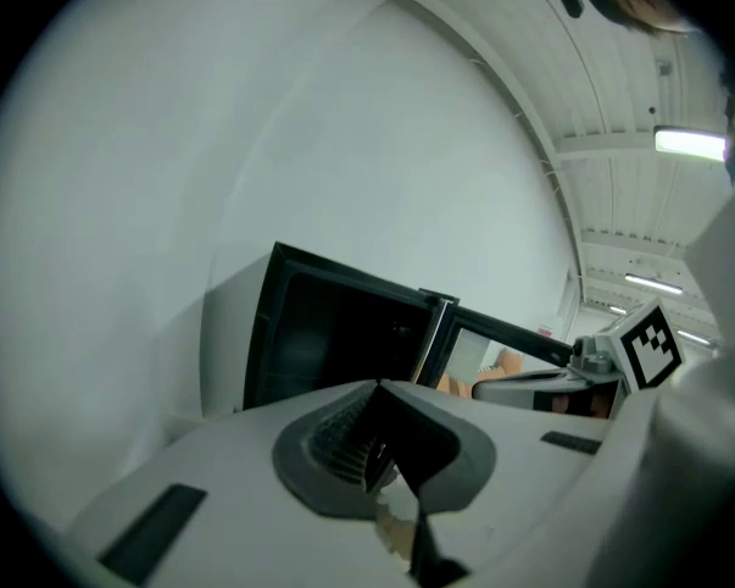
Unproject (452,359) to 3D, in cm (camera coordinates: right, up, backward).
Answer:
(19.1, -14.7, -37.9)

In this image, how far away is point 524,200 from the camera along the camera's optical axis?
1.089 m

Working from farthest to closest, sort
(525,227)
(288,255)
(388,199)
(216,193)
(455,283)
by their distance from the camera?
(525,227) → (455,283) → (388,199) → (216,193) → (288,255)

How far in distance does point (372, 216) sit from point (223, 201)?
48.4 cm

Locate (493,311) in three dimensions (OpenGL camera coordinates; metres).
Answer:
(0.905, -0.132, -1.174)

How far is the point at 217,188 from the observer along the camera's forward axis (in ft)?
1.232

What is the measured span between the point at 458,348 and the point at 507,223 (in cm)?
117.1

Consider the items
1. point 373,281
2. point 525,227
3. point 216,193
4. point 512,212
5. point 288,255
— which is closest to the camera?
point 288,255

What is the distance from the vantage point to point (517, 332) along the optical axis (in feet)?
0.933

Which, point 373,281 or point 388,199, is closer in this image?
point 373,281

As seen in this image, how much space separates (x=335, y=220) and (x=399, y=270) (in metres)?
0.325

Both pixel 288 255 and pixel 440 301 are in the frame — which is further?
pixel 440 301

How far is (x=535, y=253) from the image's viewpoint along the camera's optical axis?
52.87 inches

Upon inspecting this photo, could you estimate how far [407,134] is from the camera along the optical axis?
61.4 centimetres

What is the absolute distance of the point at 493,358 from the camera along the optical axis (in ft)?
4.433

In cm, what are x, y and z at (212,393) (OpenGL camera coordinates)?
(-59.3, -38.4, -53.9)

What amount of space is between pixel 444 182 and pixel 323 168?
557 mm

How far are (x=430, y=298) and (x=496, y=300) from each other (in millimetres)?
1095

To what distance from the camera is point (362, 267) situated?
27.03 inches

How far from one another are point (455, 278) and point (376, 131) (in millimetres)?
776

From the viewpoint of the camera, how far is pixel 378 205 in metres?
0.648

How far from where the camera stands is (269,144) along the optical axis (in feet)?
1.441
